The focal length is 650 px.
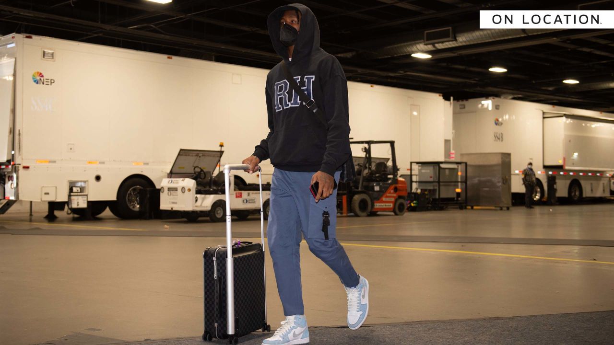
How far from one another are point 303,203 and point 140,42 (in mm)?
21420

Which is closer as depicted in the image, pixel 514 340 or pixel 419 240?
pixel 514 340

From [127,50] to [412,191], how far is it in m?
11.7

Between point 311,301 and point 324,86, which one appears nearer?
point 324,86

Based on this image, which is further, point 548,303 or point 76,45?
point 76,45

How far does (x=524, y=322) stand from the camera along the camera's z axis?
439 centimetres

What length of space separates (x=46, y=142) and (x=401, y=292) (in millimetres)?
10817

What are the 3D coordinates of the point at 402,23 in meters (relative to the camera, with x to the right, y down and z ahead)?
(2.93, -4.57, 19.81)

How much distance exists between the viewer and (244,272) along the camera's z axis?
13.0 feet

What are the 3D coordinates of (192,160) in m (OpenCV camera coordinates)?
(-2.88, -0.31, 16.31)

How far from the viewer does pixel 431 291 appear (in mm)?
5773

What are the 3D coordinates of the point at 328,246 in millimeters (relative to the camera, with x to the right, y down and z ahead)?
(128, 433, 3803)

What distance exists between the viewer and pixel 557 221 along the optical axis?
15961mm

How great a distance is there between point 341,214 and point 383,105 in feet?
14.2

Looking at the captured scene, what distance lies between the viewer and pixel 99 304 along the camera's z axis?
5.16 meters

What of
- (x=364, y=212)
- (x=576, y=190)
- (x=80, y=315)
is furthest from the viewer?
(x=576, y=190)

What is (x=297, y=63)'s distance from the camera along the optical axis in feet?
13.0

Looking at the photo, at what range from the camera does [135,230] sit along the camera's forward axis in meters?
12.5

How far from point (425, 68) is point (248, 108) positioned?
12.6 m

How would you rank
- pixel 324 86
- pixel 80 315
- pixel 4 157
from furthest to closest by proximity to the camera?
pixel 4 157
pixel 80 315
pixel 324 86

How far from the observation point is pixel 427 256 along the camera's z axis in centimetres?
844

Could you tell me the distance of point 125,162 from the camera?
50.6ft

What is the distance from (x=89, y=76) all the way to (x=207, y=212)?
4177 millimetres
